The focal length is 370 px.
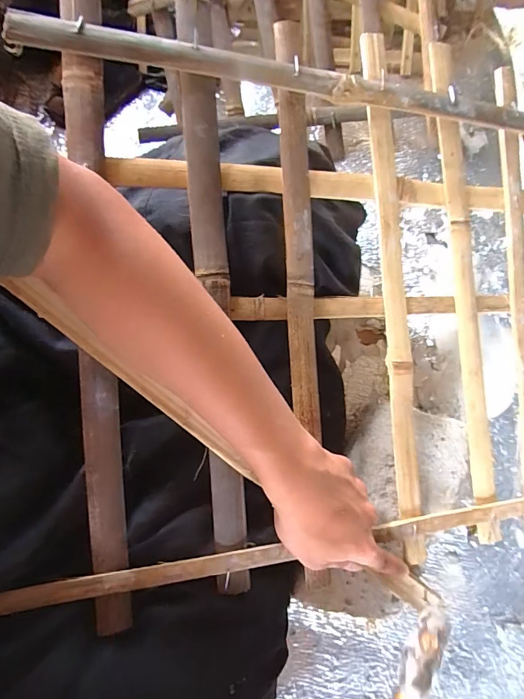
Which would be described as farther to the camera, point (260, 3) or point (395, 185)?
point (260, 3)

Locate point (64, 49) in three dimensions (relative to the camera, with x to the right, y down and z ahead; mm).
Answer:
(-151, -231, 285)

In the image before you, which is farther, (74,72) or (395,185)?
(395,185)

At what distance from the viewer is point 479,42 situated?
24.43 inches

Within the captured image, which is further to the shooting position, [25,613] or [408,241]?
[408,241]

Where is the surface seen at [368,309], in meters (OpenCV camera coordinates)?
(0.108, -0.039, 0.365)

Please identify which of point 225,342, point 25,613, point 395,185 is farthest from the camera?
point 395,185

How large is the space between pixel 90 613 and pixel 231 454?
0.168 m

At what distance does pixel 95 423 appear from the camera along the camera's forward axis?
306 mm

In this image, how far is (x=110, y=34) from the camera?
28.7cm

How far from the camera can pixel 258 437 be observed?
10.03 inches

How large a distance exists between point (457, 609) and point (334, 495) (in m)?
0.300

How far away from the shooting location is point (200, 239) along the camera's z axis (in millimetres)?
324

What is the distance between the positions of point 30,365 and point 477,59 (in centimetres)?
86.1

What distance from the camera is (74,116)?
294mm

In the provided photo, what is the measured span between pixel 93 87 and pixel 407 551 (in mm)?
503

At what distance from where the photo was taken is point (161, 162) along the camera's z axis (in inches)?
12.48

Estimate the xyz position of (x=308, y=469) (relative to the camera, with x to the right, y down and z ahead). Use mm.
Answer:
(35, 88, 272)

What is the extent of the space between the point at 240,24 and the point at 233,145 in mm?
385

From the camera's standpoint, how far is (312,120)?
561 millimetres

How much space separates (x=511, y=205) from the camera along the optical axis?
15.62 inches

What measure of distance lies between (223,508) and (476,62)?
0.848m

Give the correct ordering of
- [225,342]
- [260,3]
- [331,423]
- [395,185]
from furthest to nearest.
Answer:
[260,3]
[331,423]
[395,185]
[225,342]
